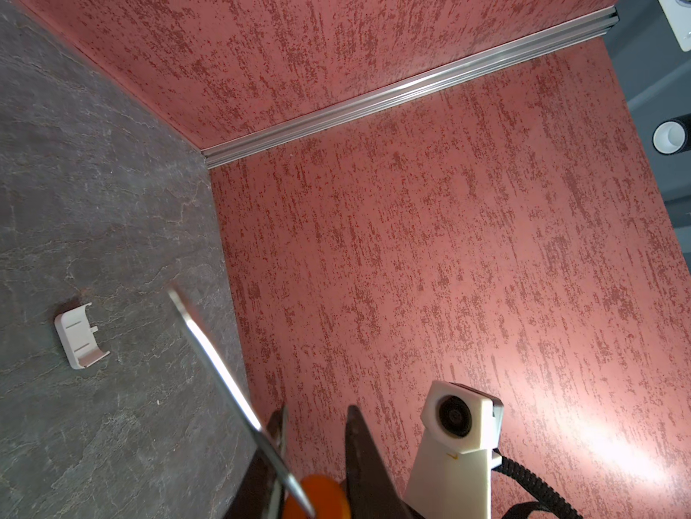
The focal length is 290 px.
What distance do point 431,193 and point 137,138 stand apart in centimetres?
59.3

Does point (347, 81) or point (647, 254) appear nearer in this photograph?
point (347, 81)

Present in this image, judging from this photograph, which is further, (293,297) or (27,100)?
(293,297)

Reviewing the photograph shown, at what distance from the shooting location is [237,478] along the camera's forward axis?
498mm

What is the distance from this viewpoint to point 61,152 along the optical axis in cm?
29.3

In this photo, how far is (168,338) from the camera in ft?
1.318

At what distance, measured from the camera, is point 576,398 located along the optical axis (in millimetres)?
665

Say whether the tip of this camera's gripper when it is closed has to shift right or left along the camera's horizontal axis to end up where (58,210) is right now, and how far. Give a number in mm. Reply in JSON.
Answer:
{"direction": "left", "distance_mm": 293}

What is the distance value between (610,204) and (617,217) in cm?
2.9

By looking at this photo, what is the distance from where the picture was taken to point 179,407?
0.395m

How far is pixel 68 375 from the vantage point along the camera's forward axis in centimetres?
25.2

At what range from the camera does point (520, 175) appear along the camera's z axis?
695 mm

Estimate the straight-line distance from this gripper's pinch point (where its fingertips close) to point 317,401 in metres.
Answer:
0.645

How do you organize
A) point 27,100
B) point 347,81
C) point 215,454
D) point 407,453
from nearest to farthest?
point 27,100, point 215,454, point 347,81, point 407,453

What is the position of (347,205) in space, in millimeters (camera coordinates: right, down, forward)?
(-1, -121, 707)

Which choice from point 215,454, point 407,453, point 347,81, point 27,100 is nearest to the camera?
point 27,100

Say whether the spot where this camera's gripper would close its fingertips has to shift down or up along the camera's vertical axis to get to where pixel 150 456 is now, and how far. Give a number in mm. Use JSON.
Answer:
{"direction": "down", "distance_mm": 170}

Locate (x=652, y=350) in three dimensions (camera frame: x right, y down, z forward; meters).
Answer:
(0.614, 0.171, 0.663)

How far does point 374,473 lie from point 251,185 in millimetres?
733

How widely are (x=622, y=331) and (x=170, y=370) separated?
0.862 metres

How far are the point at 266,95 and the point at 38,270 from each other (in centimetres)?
48.6

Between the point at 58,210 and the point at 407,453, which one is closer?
the point at 58,210

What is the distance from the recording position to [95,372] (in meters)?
0.280

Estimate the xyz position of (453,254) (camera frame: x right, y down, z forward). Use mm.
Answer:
(238, -11, 691)

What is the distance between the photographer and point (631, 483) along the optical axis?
0.654 m

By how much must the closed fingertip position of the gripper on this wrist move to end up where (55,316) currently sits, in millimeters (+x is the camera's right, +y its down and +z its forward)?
(-269, 1, 157)

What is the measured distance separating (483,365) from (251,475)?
2.319ft
